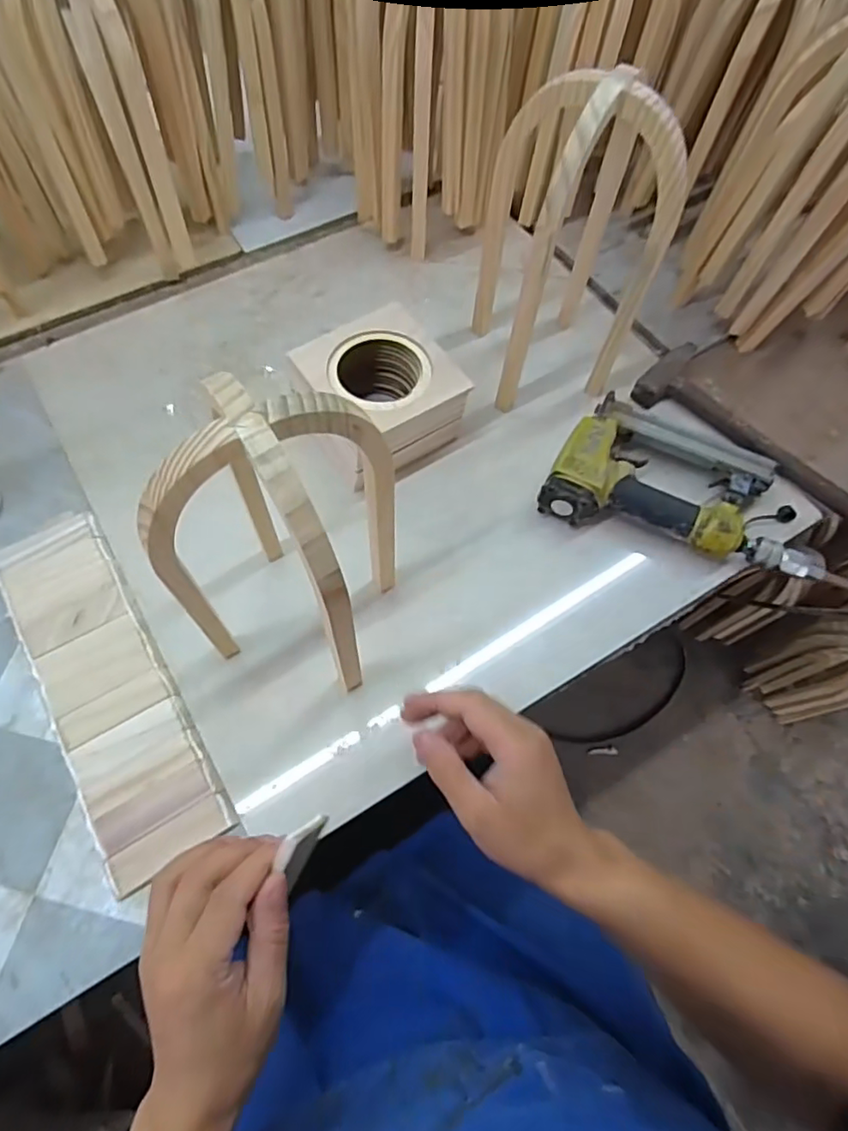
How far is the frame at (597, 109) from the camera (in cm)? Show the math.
Opposite edges: (569, 72), (512, 407)
True size ≈ 30.4 cm
Apparent size = √((569 - 512)² + (407 - 72)²) = 340 px
Focal length ≈ 570 px
Distance = focal length · true size / apparent size = 570 · 30.4 / 340 = 51.0 cm
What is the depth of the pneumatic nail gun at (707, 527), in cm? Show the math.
Opposite edges: (554, 461), (827, 574)
True size ≈ 28.1 cm
Apparent size = √((827 - 554)² + (574 - 461)²) = 295 px
Distance = focal length · true size / apparent size = 570 · 28.1 / 295 = 54.3 cm
